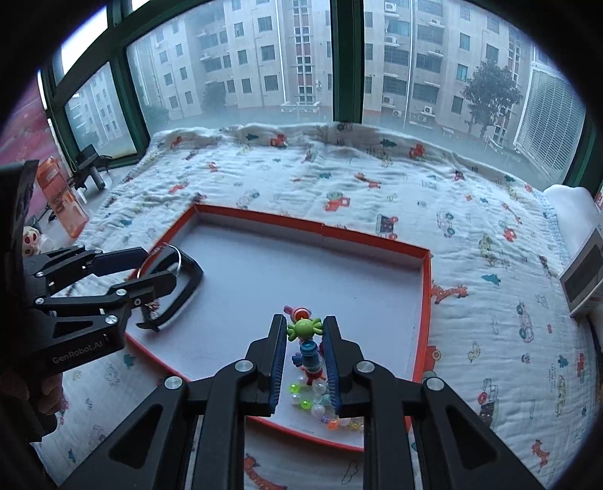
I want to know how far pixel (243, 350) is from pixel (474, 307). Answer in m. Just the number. 0.237
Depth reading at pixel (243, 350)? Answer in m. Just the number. 0.187
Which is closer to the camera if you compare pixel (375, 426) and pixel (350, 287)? pixel (375, 426)
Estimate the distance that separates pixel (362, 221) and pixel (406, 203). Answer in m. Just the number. 0.084
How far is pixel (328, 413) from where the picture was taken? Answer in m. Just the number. 0.138
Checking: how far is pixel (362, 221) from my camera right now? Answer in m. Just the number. 0.282
